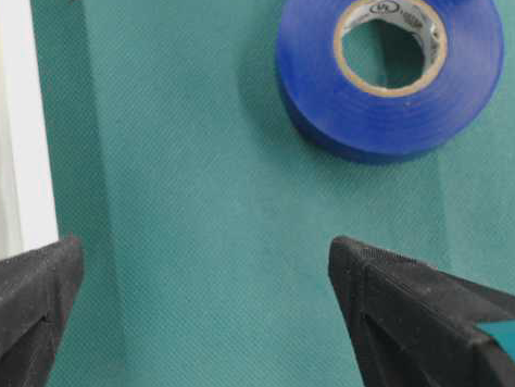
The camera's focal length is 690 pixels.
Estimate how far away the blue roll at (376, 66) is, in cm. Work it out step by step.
True size: about 7.3 cm
Edges: (277, 66), (502, 66)
Size in the image = 502 - 277 = 225 px
Distance from the camera = focal length * true size / size in the image = 690 * 7.3 / 225 = 22.4 cm
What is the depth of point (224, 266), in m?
0.240
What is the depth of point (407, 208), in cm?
23.9
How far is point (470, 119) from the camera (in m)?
0.223
